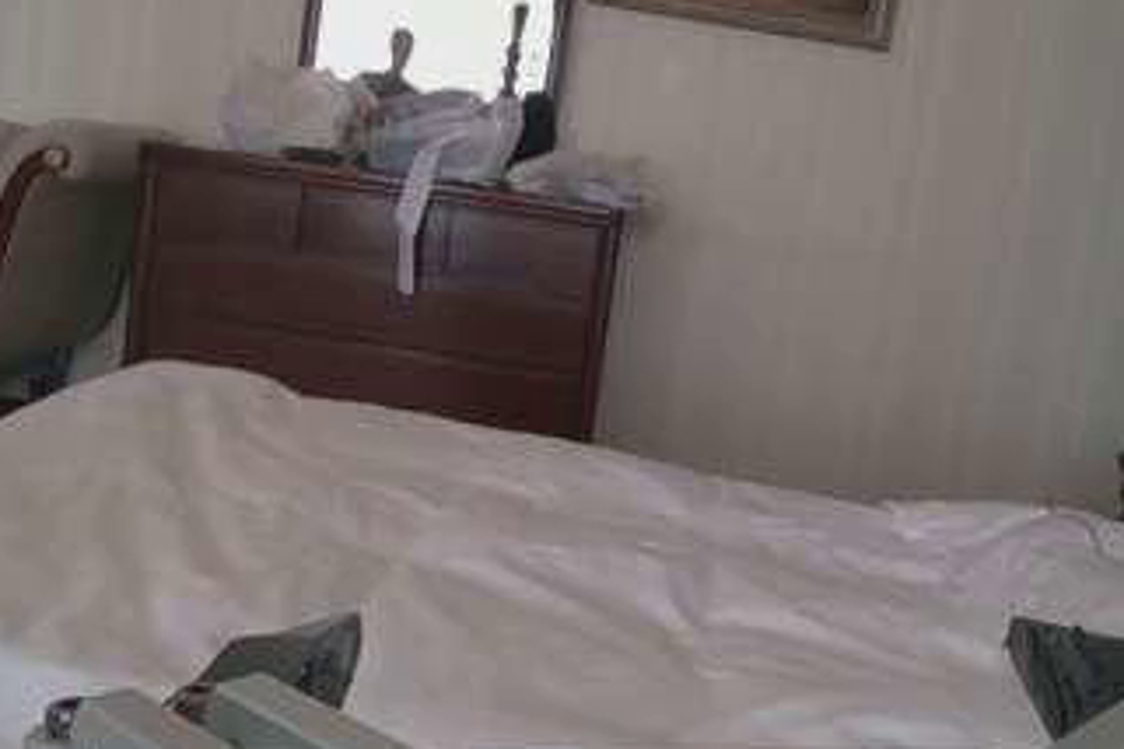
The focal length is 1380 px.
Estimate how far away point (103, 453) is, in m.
1.406
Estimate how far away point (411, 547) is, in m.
1.276
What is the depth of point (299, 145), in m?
3.389
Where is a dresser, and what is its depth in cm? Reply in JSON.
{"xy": [383, 274], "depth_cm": 329.6}
